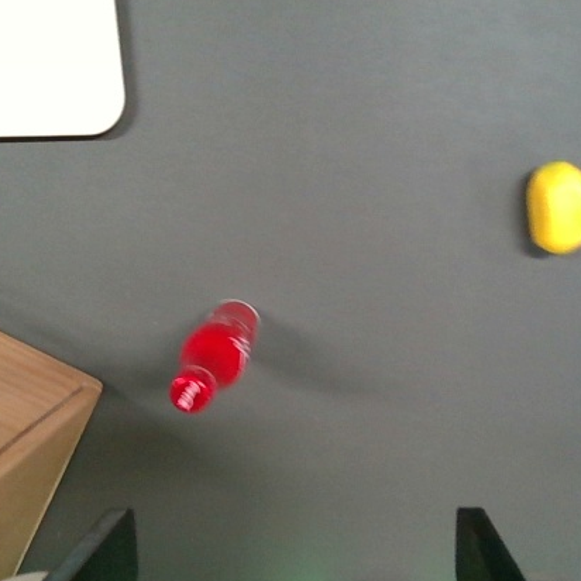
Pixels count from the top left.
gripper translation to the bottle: Left: 7.5 cm, up: 0.3 cm, forward: 26.5 cm.
